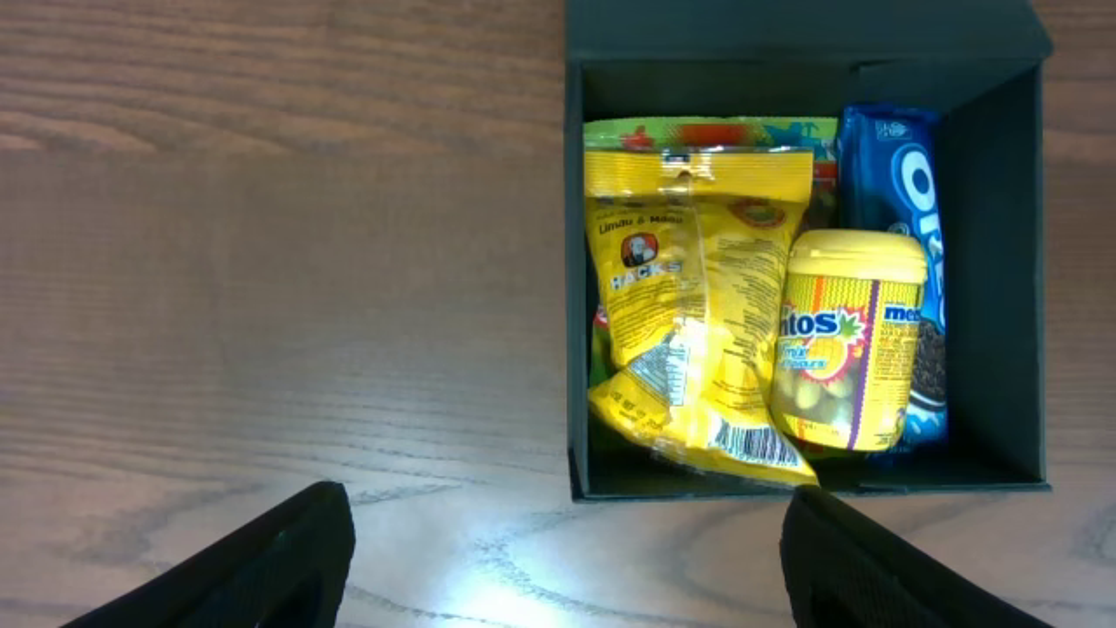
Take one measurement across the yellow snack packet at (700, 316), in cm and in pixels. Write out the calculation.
Physical span ≈ 15.0 cm
Edge pixels: (698, 154), (702, 468)
Span in pixels = √((702 − 698)² + (468 − 154)²) = 314 px
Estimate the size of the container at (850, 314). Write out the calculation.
Physical span ≈ 9.2 cm
Edge pixels: (832, 447), (862, 231)
Span in pixels = √((862 − 832)² + (447 − 231)²) = 218 px
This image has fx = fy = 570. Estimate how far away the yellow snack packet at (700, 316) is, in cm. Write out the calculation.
Distance = focal length × physical span / span in pixels = 570 × 15.0 / 314 = 27.2 cm
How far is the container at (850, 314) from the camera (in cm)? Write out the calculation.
Distance = focal length × physical span / span in pixels = 570 × 9.2 / 218 = 24.1 cm
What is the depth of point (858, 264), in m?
0.233
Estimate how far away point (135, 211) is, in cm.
30.6
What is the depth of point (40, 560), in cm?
30.7
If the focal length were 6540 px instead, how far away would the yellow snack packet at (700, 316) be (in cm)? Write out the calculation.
Distance = focal length × physical span / span in pixels = 6540 × 15.0 / 314 = 312.4 cm
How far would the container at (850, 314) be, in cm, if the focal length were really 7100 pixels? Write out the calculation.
Distance = focal length × physical span / span in pixels = 7100 × 9.2 / 218 = 299.6 cm
